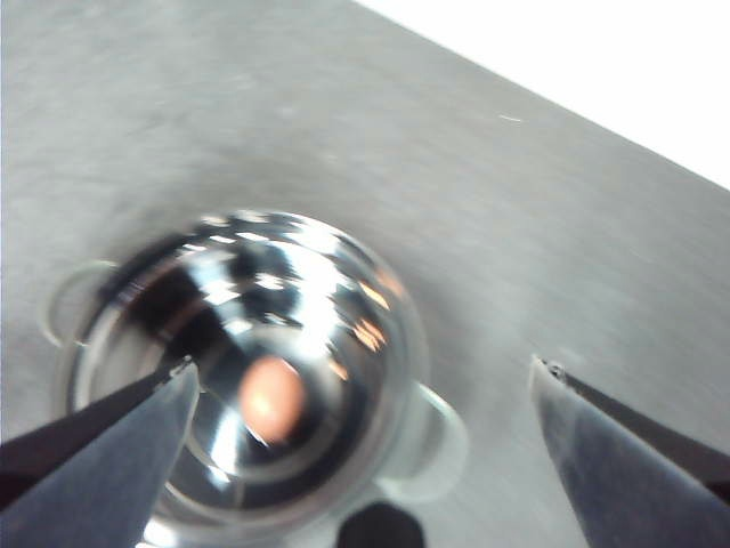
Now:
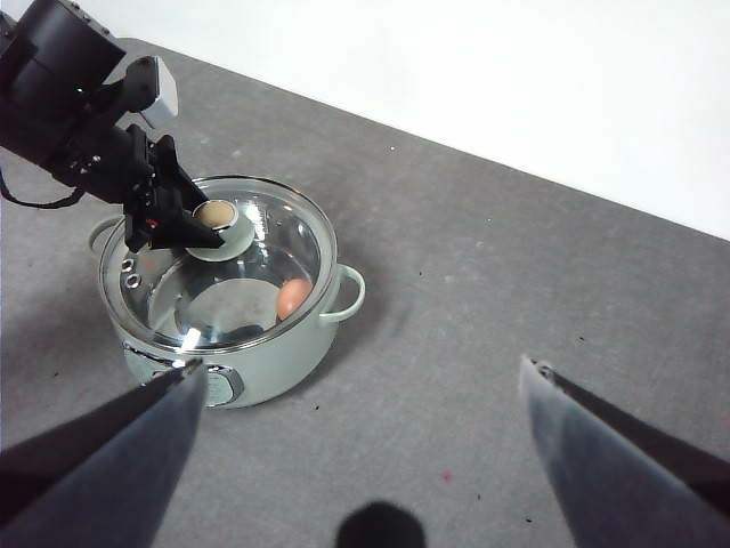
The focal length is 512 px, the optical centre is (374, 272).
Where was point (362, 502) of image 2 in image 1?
out of view
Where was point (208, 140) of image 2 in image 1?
[251, 86]
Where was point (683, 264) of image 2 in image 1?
out of view
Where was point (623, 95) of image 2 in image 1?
out of view
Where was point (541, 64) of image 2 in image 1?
out of view
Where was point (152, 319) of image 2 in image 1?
hidden
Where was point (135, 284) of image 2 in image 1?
hidden
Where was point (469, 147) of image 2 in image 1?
[624, 127]
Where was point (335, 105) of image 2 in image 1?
[433, 37]
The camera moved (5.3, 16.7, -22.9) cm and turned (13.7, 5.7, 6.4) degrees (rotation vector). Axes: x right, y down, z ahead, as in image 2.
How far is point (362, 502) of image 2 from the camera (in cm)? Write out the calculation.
Same point in image 1: out of view, so can't triangulate
Estimated depth ≈ 51.9 cm
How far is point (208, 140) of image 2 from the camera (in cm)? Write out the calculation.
Same point in image 1: (251, 86)
Lens distortion: small
Corrected for the turn = (251, 86) rotated by (-13.7, -5.7, -6.4) degrees = (191, 229)
Shift in y = 229 - 140 = 89 px
Pixels from centre = 229 - 272 = -43 px
Depth = (focal length · move down - pixels from centre · move ahead) / shift = (512 · 16.7 - (-43) · (-22.9)) / 89 = (8550.4 - 984.7) / 89 = 7565.7 / 89 = 85.0 cm
